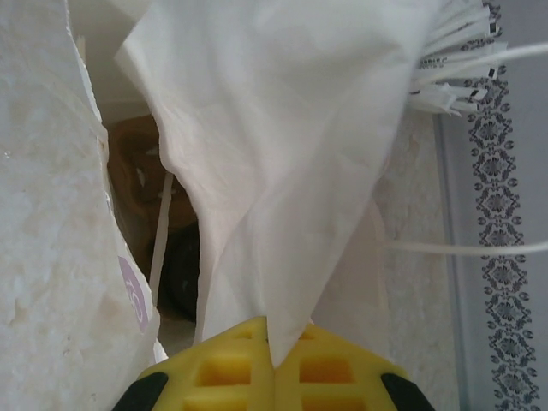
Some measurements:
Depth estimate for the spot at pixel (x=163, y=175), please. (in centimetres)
38.5 cm

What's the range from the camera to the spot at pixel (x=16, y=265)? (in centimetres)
32.8 cm

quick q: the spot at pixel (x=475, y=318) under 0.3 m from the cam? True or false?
False

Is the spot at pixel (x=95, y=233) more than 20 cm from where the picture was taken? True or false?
True

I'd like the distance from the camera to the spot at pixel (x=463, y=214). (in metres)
0.601 m

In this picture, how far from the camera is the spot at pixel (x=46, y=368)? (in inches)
13.2 in

